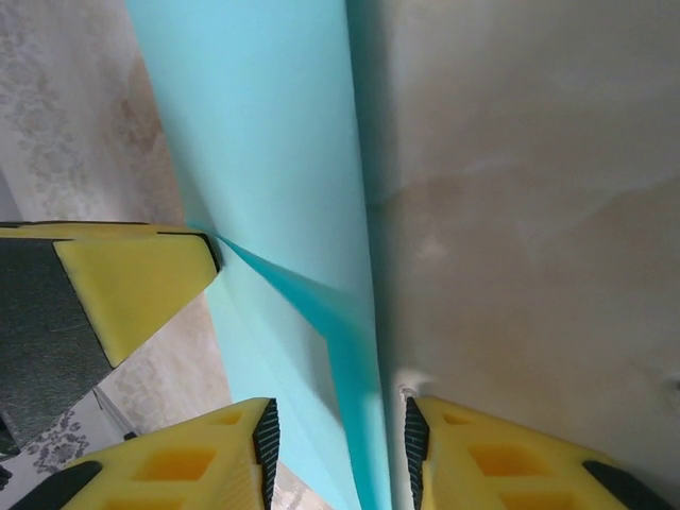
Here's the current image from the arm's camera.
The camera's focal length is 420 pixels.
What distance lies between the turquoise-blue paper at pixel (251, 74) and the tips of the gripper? 3.1 inches
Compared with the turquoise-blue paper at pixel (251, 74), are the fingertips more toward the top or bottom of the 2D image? bottom
